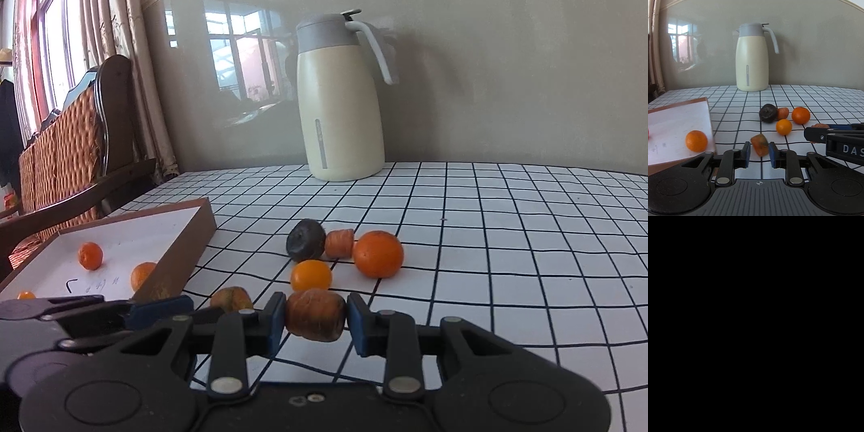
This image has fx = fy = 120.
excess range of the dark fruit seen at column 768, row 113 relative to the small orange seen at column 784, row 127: 0.045 m
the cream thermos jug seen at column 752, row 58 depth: 0.428 m
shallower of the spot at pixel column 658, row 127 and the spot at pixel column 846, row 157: The spot at pixel column 846, row 157
